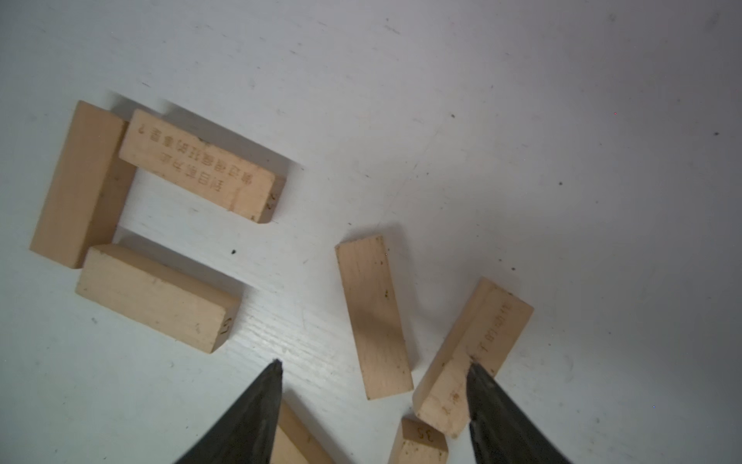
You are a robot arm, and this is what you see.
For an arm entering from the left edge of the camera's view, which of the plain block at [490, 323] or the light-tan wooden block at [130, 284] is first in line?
The light-tan wooden block.
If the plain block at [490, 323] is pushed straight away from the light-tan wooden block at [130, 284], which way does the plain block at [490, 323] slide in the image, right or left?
Right.
